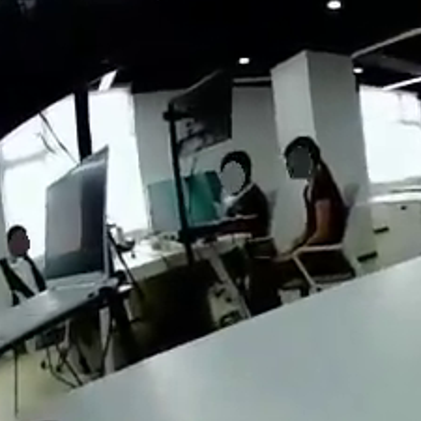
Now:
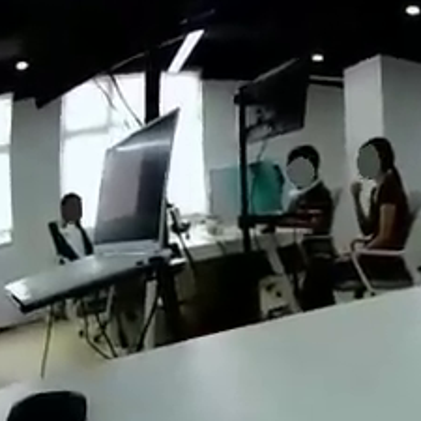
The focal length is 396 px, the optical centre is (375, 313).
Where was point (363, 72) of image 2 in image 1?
[290, 69]
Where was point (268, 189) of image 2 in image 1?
[204, 200]
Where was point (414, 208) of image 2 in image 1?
[348, 201]
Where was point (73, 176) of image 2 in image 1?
[16, 207]
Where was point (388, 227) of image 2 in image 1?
[325, 222]
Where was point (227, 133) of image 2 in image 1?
[160, 148]
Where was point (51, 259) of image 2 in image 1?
[4, 294]
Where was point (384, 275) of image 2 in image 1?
[325, 270]
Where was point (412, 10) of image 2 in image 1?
[333, 4]
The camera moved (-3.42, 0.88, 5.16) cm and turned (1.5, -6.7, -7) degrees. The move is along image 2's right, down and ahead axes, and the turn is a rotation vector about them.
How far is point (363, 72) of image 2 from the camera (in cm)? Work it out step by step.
Same point in image 1: (290, 69)
Lens distortion: too large to triangulate
Depth ≈ 384.5 cm
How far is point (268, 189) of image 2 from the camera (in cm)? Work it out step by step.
Same point in image 1: (204, 200)
Lens distortion: too large to triangulate
Depth ≈ 162.6 cm
